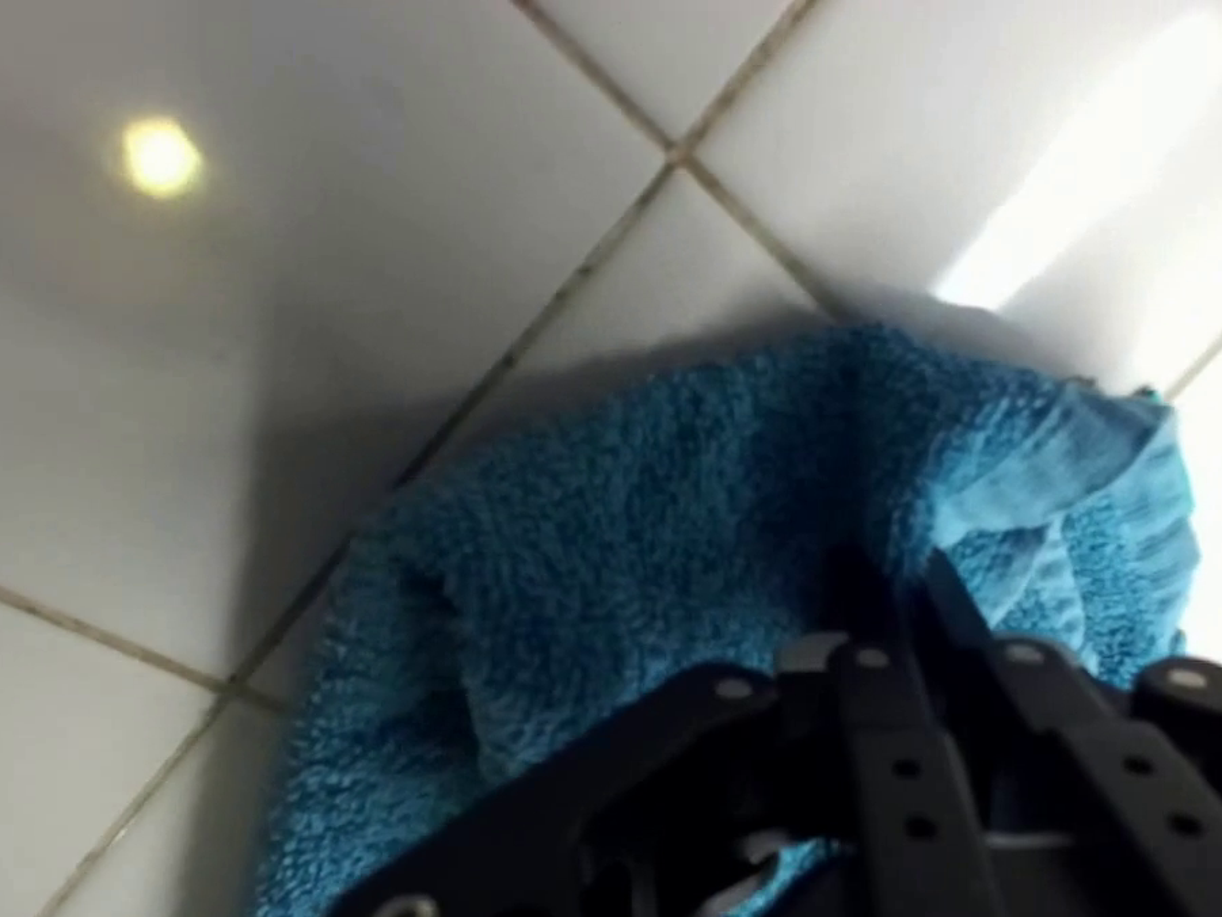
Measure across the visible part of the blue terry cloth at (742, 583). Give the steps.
Real span ≈ 15.8 cm
Endpoints: (288, 747), (1174, 428)
Span in the image = √((1174 − 288)² + (747 − 428)²) = 942 px
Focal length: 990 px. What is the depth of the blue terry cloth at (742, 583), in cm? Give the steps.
Depth = focal length × real span ÷ span in the image = 990 × 15.8 ÷ 942 = 16.6 cm
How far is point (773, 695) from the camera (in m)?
0.120
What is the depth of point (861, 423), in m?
0.159
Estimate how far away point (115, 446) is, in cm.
14.0
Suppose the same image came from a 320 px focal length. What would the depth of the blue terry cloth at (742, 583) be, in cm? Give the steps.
Depth = focal length × real span ÷ span in the image = 320 × 15.8 ÷ 942 = 5.4 cm
